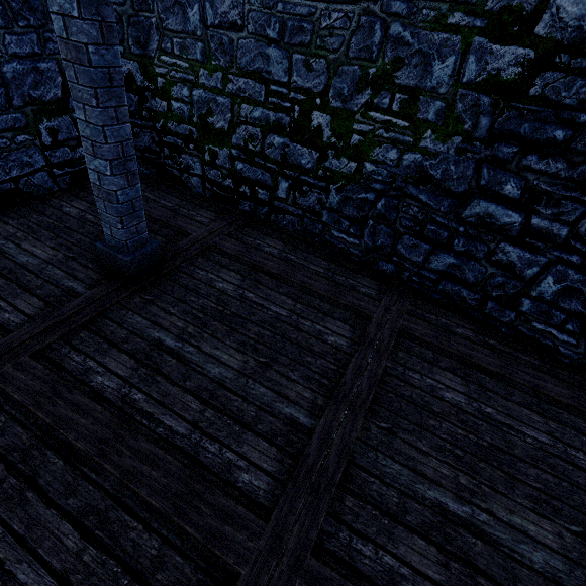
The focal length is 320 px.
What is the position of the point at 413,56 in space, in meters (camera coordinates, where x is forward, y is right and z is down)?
(3.76, 1.37, -2.68)

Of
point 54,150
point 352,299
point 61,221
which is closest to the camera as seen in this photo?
point 352,299

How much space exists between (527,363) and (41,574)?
5017 mm

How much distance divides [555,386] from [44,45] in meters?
8.07

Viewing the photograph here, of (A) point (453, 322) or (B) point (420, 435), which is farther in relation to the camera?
(A) point (453, 322)

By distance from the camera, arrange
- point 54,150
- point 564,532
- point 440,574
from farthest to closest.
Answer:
point 54,150 → point 564,532 → point 440,574

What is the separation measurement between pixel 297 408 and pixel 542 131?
3.87 m

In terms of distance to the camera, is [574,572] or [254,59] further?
[254,59]

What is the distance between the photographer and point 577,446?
3228 millimetres

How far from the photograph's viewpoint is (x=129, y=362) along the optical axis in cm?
316

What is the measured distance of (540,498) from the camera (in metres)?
2.76

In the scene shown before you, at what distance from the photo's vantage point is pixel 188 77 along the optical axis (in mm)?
5173

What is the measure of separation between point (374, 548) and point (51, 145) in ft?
22.3

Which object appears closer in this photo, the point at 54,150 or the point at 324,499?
the point at 324,499

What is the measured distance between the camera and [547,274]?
12.8ft

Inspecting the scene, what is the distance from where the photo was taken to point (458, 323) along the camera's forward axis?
4.45 m

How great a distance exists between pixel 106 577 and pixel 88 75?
3758 millimetres

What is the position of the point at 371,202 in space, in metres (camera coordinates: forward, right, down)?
(4.72, 1.13, -1.30)

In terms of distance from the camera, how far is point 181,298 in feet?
13.0

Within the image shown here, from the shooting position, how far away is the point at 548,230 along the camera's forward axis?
382 cm

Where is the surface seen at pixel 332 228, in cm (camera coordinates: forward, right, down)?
(525, 64, -102)

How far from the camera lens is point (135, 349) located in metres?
3.29

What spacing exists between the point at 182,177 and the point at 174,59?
1852mm
